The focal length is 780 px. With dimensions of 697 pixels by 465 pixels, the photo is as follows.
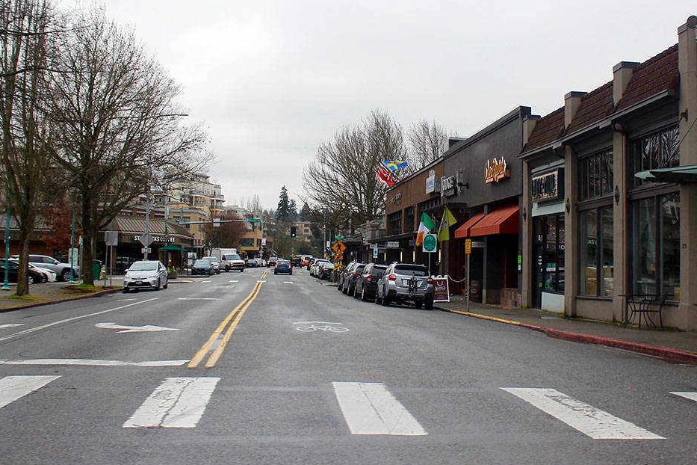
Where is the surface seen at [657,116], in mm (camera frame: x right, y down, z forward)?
(7313, -2726, 18204)

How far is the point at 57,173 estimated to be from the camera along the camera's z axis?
3625 cm

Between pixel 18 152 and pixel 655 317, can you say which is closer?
pixel 655 317

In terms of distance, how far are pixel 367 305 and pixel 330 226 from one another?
4071 centimetres

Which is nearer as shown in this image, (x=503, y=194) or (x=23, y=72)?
(x=23, y=72)

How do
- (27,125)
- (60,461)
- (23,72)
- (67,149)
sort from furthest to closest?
(67,149), (27,125), (23,72), (60,461)

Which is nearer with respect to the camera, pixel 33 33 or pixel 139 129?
pixel 33 33

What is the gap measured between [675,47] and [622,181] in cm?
352

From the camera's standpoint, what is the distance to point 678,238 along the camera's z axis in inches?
675

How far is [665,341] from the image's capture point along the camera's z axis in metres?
15.0

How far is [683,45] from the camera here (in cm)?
1698

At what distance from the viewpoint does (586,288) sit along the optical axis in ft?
74.0

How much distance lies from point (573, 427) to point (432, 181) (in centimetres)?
3527

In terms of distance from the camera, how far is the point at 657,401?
8608 millimetres

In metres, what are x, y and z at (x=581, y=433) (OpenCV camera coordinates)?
(2.03, 1.75, 6.84)

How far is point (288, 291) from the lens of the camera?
37698mm

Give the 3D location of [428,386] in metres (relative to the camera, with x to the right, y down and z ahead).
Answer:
(0.95, 1.82, 9.34)

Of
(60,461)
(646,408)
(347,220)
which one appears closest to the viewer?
(60,461)

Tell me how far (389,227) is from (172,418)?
171ft

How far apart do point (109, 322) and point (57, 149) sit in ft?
64.6

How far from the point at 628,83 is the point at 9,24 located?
59.1ft

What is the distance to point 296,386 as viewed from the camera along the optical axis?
9.18m

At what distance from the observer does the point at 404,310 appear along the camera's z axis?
26.5 metres
